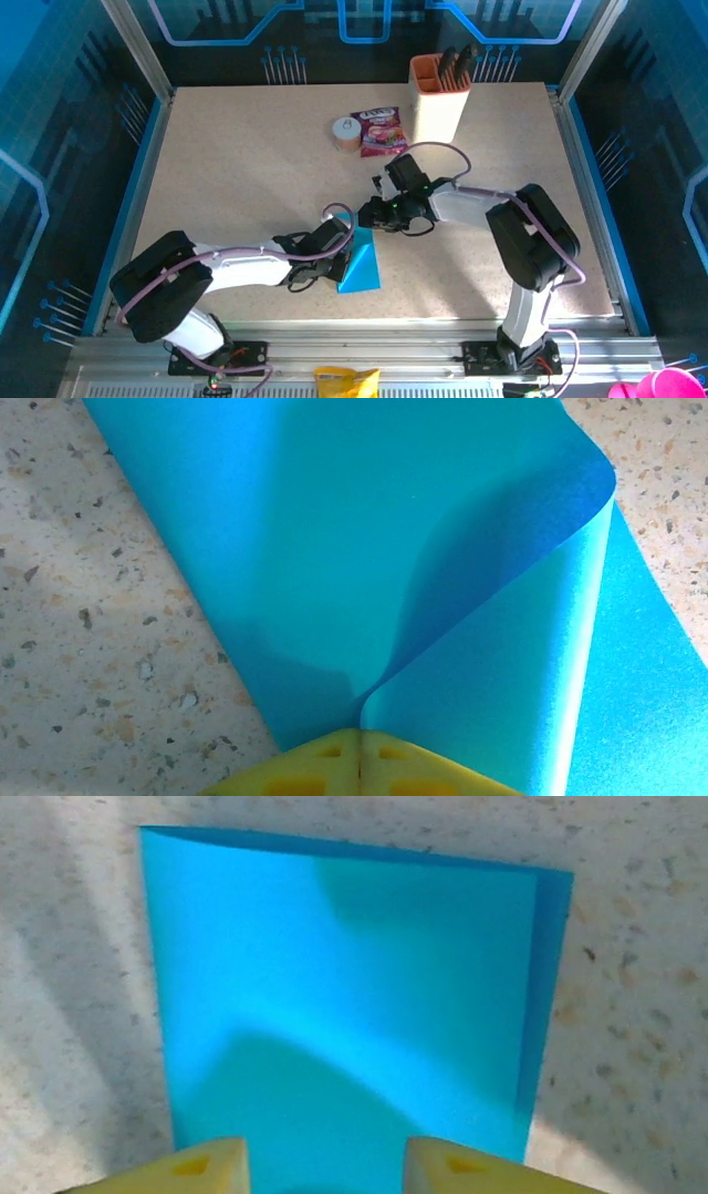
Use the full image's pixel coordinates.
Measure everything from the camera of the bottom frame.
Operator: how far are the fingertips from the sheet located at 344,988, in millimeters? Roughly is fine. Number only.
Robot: 33
